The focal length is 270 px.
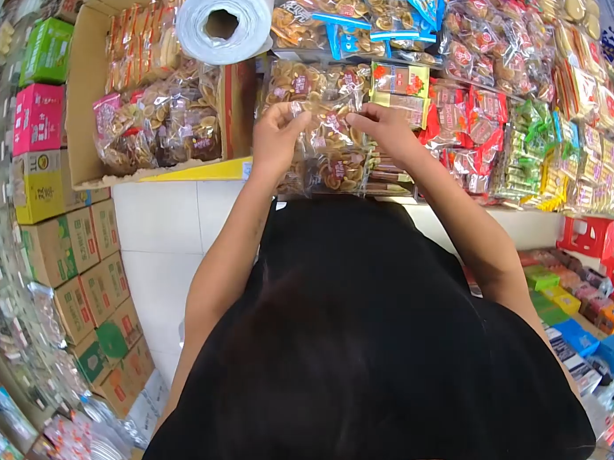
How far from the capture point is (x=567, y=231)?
1303 mm

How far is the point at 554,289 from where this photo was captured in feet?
3.187

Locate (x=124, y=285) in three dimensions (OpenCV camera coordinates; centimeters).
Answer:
(-122.2, 37.3, 148.9)

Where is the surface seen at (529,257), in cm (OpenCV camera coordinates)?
(145.3, 18.6, 132.5)

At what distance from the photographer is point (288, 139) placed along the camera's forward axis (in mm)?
345

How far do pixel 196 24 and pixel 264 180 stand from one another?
0.691 ft

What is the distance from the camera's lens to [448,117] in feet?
1.309

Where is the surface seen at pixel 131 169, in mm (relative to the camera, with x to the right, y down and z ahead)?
(-354, -120, 451)

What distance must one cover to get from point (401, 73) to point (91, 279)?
5.485 ft

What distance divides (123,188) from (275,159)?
1.496 m

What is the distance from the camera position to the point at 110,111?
437mm

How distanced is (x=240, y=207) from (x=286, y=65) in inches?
10.30

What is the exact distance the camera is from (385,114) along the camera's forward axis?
0.347m

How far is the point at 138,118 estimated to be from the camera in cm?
41.5

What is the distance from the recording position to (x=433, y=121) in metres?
0.416

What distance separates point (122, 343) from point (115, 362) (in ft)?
0.495

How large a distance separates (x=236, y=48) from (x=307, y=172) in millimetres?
279

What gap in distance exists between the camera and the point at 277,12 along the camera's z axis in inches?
12.08
